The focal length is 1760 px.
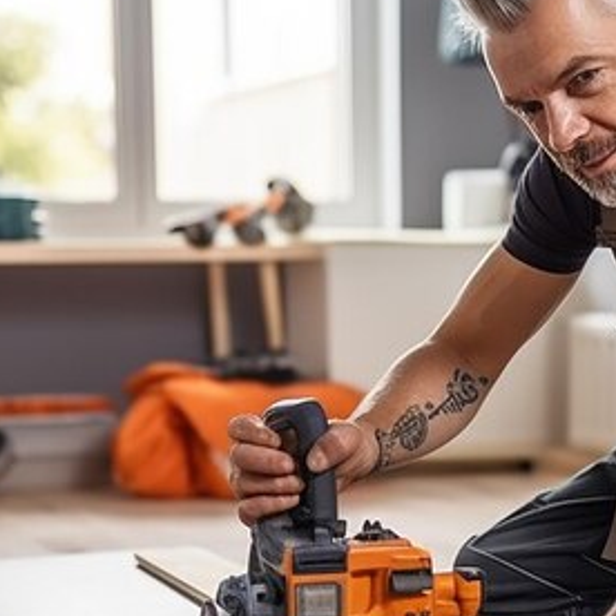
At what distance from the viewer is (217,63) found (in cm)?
617

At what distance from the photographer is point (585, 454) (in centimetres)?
527

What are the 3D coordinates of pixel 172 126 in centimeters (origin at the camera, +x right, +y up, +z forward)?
(-46, 62, 608)

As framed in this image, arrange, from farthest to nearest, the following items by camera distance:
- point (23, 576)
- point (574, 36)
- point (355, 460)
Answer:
point (23, 576)
point (355, 460)
point (574, 36)

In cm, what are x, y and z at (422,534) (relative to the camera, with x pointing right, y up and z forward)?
(27, -54, 415)

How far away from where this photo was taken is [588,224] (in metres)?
2.40

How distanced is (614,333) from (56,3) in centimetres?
219

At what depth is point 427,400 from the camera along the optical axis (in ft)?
8.10

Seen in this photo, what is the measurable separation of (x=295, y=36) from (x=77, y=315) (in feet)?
4.35

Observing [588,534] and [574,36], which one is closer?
[574,36]

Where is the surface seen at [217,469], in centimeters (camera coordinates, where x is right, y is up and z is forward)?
(-26, -46, 498)

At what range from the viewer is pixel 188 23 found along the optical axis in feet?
20.1

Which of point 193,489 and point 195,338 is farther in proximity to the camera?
point 195,338

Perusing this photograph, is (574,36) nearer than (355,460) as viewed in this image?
Yes

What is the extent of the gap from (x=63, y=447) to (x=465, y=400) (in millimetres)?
2936

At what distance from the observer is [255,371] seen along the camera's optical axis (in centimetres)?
523

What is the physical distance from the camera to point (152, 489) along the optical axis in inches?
197

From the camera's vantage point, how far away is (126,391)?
5676mm

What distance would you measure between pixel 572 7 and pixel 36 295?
4055 millimetres

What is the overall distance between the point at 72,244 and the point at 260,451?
3.24 metres

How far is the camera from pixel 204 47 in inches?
242

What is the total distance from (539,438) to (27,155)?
75.4 inches

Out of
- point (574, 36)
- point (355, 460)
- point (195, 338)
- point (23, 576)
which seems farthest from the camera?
point (195, 338)
